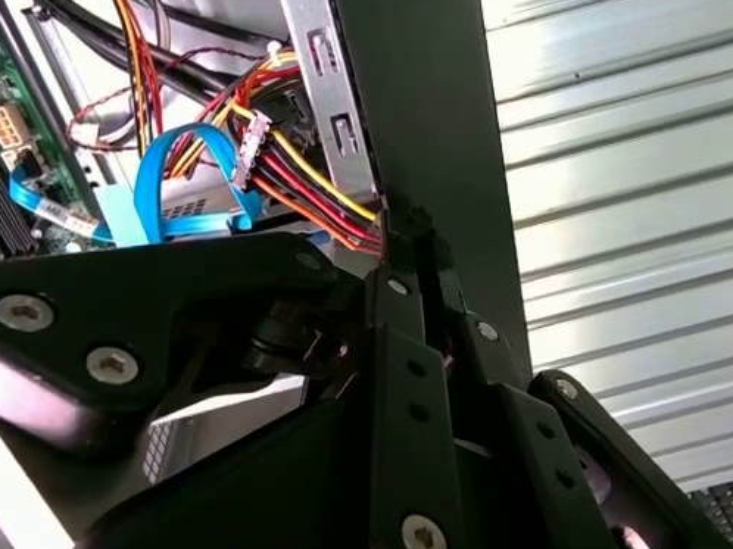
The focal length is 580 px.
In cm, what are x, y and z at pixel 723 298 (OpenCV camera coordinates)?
(25.5, 1.7, 41.2)

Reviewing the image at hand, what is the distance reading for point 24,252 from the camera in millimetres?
320

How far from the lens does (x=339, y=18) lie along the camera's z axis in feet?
0.49

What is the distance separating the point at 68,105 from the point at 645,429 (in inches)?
18.12

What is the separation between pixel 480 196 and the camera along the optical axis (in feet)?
0.56

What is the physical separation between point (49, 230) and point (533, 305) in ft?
1.00

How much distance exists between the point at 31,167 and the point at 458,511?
296 millimetres

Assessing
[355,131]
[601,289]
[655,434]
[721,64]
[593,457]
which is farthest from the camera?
[655,434]

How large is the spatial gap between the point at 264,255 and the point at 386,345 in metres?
0.03

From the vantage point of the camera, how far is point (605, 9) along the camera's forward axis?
317 mm

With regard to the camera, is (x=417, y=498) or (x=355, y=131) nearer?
(x=417, y=498)

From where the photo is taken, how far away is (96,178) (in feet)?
1.06

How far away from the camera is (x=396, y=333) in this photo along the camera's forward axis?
10.2 cm

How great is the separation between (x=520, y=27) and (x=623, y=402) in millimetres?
290

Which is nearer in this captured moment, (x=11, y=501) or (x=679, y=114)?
(x=11, y=501)

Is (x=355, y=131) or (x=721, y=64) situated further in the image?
(x=721, y=64)

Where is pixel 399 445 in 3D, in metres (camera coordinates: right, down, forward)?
(0.004, 0.023, 0.077)

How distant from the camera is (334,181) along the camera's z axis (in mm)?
171

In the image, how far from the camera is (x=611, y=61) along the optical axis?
12.98 inches

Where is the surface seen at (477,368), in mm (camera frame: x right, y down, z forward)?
(21, 18, 111)

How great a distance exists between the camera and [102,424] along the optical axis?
0.07 m

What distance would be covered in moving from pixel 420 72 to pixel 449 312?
6.7 centimetres

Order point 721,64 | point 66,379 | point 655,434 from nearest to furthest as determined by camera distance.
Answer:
1. point 66,379
2. point 721,64
3. point 655,434
